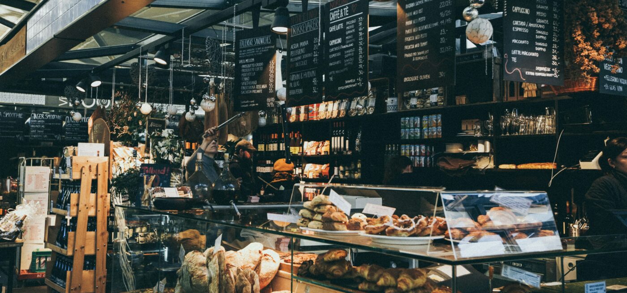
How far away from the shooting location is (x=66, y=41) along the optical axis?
4590 mm

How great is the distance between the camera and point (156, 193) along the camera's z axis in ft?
11.4

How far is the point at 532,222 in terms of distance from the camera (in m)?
1.93

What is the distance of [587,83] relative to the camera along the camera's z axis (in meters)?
4.18

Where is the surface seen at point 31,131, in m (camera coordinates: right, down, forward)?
(-6.58, -0.36, 11.98)

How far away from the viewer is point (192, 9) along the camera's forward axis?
613 cm

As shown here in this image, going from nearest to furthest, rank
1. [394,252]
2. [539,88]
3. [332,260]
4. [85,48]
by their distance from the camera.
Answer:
1. [394,252]
2. [332,260]
3. [539,88]
4. [85,48]

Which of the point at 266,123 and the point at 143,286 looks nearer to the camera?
the point at 143,286

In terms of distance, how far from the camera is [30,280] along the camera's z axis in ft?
24.7

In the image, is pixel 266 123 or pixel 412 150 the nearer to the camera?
pixel 412 150

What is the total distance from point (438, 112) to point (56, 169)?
15.6ft

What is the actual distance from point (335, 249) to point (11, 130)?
12453 mm

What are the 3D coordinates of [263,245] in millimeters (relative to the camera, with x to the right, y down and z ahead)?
(-277, 547, 2828)

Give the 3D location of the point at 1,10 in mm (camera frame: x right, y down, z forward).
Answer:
(-3707, -1623, 6105)

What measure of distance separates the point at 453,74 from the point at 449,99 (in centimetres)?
278

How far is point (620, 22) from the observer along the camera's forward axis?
3939mm

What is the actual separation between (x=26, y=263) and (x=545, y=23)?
24.1ft

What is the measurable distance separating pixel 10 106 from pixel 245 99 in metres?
10.5

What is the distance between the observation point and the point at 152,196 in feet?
11.5

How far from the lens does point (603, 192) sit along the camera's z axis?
12.0 ft

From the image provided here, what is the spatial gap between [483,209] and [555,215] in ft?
13.2

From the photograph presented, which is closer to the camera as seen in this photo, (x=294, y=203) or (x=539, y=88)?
(x=294, y=203)

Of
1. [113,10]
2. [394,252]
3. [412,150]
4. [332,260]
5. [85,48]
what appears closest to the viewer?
[394,252]
